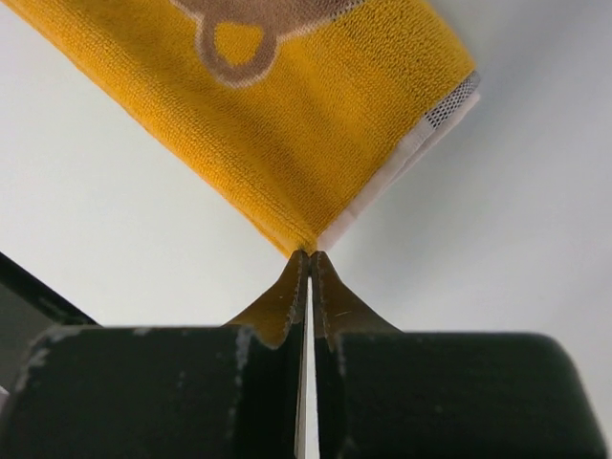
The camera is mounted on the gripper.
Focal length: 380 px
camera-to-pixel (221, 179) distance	17.2 centimetres
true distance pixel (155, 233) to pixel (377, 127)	15.8 centimetres
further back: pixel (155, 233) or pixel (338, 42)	pixel (155, 233)
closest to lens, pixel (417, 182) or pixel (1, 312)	pixel (417, 182)
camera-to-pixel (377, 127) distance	16.5 centimetres
